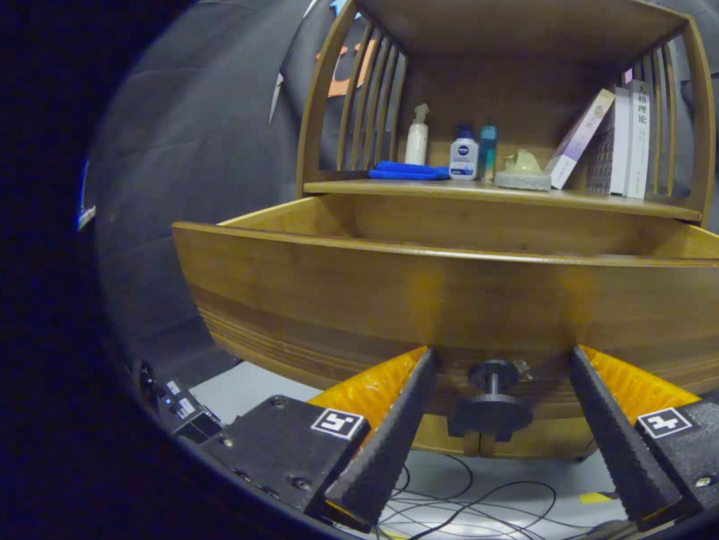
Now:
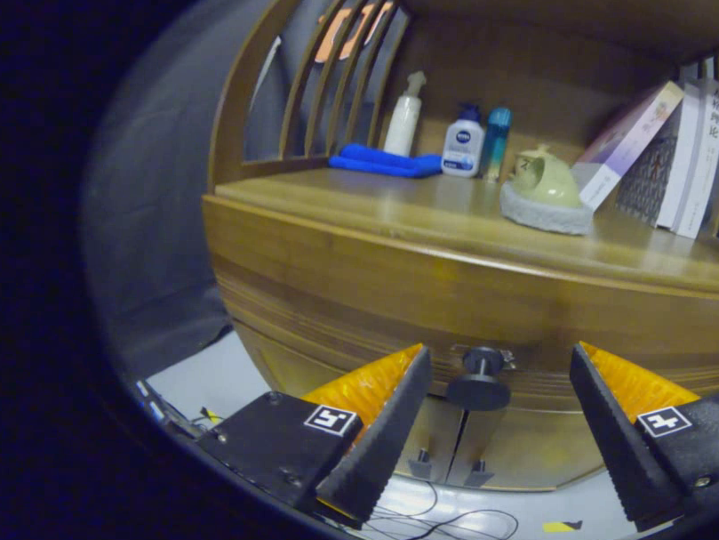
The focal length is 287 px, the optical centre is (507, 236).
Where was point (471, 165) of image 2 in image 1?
[471, 171]
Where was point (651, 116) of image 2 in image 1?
[591, 116]
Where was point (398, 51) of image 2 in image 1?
[404, 87]
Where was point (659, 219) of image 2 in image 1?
[611, 188]
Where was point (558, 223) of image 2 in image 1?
[529, 185]
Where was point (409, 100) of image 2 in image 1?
[418, 126]
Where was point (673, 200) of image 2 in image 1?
[619, 173]
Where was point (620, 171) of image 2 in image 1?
[575, 158]
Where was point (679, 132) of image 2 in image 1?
[615, 124]
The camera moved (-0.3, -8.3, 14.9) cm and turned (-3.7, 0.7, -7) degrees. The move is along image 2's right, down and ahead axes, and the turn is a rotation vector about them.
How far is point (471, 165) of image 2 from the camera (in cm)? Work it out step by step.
In image 1: (471, 171)
Lens distortion: too large to triangulate
Depth ≈ 44.9 cm
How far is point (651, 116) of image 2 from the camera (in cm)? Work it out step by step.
In image 1: (591, 116)
Lens distortion: too large to triangulate
Depth ≈ 29.3 cm
